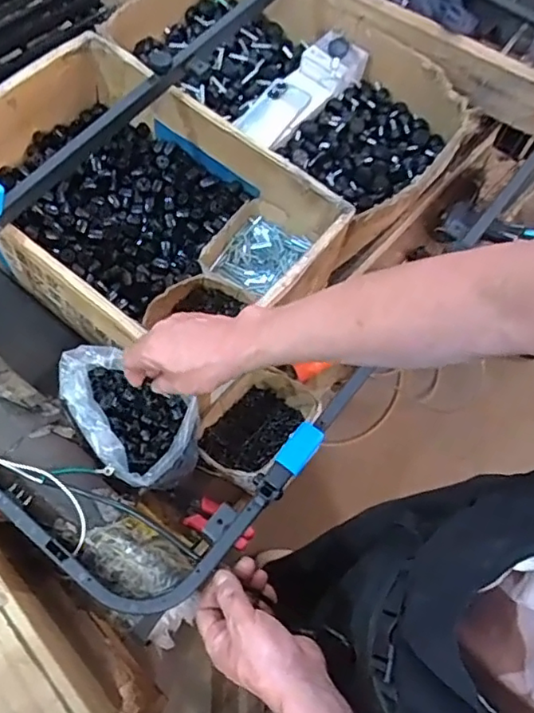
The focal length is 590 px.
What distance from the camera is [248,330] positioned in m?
0.575

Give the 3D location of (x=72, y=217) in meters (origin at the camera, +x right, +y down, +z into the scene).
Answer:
(-0.305, -0.215, 0.913)

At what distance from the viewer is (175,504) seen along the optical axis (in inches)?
32.30

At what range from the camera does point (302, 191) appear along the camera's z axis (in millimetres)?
858

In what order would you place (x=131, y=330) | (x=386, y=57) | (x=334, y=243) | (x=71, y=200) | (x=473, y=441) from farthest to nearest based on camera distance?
(x=473, y=441) → (x=386, y=57) → (x=71, y=200) → (x=334, y=243) → (x=131, y=330)

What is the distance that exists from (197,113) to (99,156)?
19.1 cm

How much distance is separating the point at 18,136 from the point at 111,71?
0.182m

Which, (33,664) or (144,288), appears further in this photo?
(144,288)

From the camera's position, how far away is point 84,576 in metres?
0.547

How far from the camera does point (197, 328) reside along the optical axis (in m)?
0.596

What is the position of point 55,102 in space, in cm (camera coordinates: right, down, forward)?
(-34.2, -40.6, 95.3)

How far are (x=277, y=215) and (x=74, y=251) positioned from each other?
315mm

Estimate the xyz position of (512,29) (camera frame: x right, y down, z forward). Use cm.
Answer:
(36.7, -49.4, 98.8)

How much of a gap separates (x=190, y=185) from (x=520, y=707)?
82.2 centimetres

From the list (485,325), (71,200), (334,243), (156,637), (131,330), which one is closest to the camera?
(485,325)

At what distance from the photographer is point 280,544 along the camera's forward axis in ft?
4.611

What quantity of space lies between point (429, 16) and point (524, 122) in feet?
0.761

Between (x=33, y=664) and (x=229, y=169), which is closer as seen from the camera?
(x=33, y=664)

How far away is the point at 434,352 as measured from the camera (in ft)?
1.662

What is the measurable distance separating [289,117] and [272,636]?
87.6 centimetres

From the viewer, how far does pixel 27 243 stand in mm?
746

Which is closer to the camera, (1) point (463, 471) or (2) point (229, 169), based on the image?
(2) point (229, 169)

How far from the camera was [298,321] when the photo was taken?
0.544 metres
